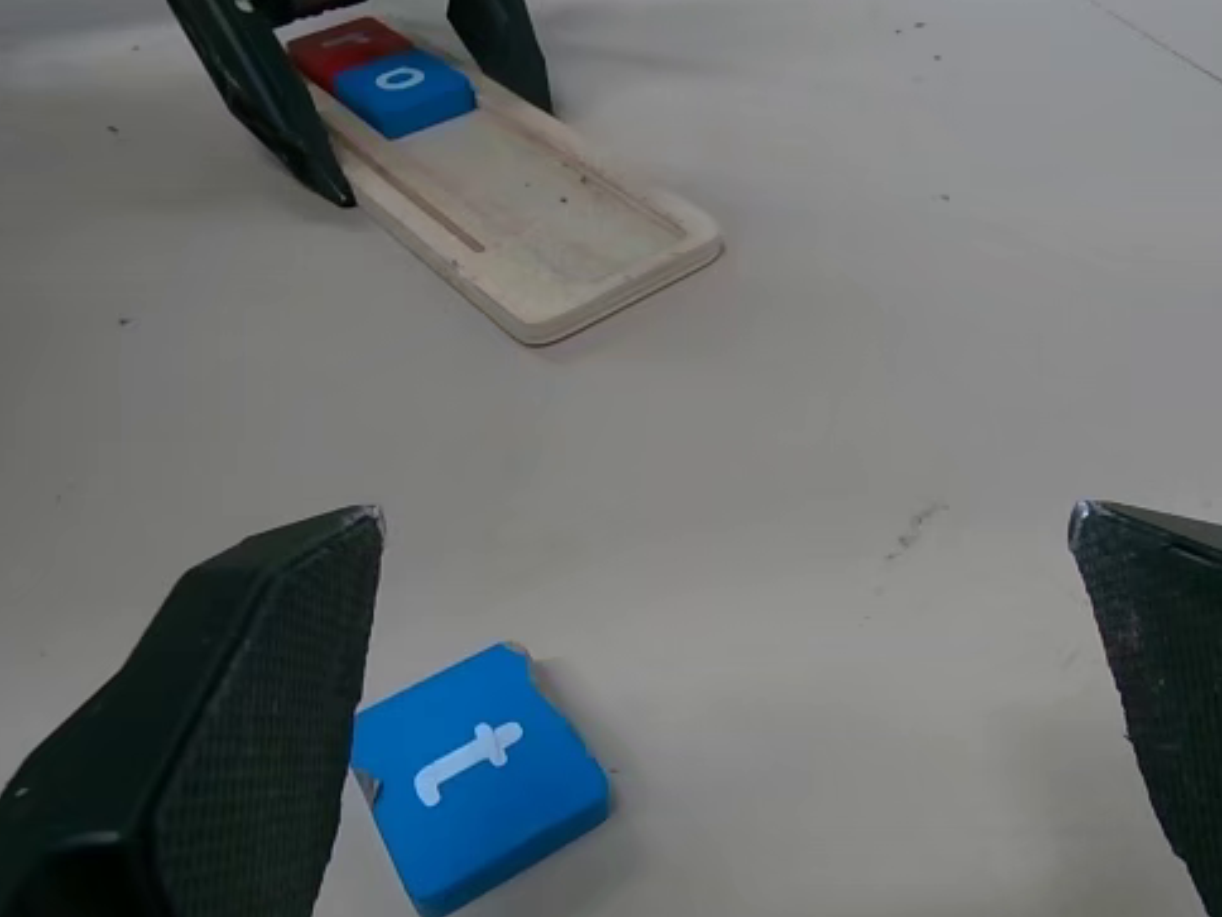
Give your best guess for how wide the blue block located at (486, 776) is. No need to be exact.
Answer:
Roughly 0.03 meters.
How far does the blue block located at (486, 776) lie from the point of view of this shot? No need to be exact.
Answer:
Somewhere near 0.14 meters.
